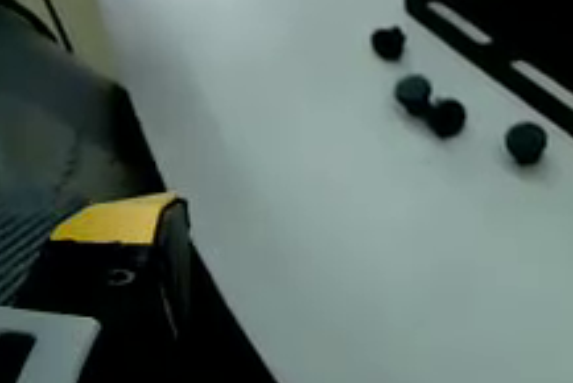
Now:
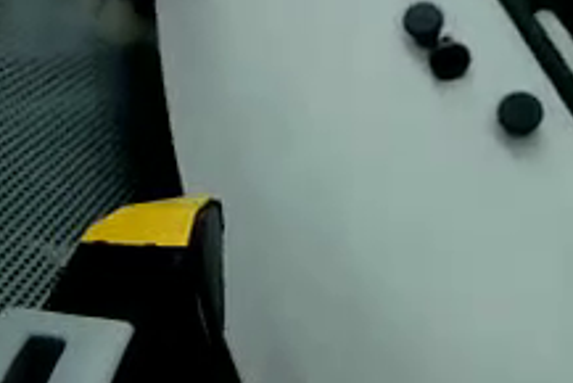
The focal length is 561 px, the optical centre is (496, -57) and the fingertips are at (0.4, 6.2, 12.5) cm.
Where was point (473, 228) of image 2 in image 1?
[515, 249]
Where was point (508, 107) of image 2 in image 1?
[513, 139]
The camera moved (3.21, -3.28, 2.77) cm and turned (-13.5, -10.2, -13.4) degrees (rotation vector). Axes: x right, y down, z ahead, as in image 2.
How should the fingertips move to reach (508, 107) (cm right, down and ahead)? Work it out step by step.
In image 1: (513, 139)
Lens distortion: small
With the camera's turn undone = (513, 139) rotated by (13.5, 10.2, 13.4) degrees = (581, 12)
Disparity in y = 12 - 107 = -95 px
Pixels from centre = 12 - (-57) = 69 px
Depth = (focal length · move down - pixels from centre · move ahead) / disparity = (561 · (-3.28) - 69 · 2.77) / (-95) = (-1840.08 - 191.13) / (-95) = -2031.21 / (-95) = 21.4 cm
Right of the camera ≈ 0.5 cm
Down from the camera ≈ 6.5 cm
Offset = (right, down, depth) - fingertips = (0.5, 6.5, 21.4) - (0.4, 6.2, 12.5) = (0.1, 0.3, 8.9) cm
Between the fingers? no
